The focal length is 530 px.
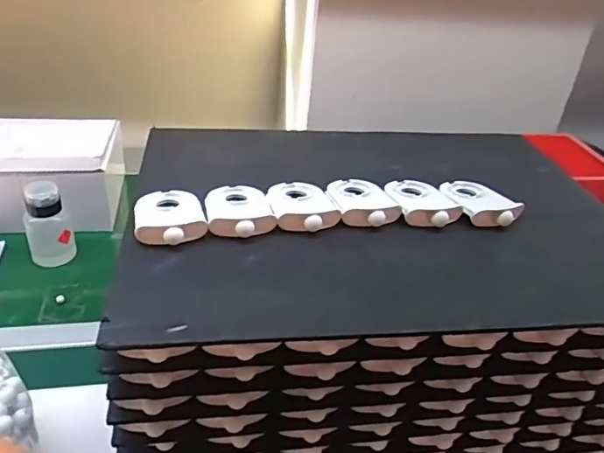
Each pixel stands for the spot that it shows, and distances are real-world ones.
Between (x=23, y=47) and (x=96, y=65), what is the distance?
33.4cm

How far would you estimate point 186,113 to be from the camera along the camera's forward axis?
1.913m

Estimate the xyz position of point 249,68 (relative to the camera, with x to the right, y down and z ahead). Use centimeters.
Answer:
(-17.5, -53.1, 177.2)

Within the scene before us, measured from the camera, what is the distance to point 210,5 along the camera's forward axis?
1.656m

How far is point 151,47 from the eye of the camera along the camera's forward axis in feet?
5.995

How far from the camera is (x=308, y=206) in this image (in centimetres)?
48.8

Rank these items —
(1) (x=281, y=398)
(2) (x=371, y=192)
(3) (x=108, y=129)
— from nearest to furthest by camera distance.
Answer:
1. (1) (x=281, y=398)
2. (2) (x=371, y=192)
3. (3) (x=108, y=129)

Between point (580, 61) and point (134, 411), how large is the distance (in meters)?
1.341

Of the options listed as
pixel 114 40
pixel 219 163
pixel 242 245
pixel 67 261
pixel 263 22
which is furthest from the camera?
pixel 114 40

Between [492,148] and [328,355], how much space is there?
368 mm

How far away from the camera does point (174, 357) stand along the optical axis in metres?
0.366

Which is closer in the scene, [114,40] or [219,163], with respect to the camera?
[219,163]

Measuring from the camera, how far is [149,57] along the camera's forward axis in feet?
6.048

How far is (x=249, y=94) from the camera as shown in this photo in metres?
1.831

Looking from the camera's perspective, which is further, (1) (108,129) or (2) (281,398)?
(1) (108,129)

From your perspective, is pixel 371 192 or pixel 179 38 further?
pixel 179 38

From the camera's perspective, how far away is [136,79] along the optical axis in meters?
1.916

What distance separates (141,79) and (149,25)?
0.208 metres

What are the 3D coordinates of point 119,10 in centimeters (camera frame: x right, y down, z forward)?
(-61.3, -72.5, 177.3)

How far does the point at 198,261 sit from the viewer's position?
0.420 meters

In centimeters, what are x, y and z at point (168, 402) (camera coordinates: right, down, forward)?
(-9.9, 13.1, 39.2)

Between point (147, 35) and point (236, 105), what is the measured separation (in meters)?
0.378

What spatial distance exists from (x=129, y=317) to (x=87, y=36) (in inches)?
71.00
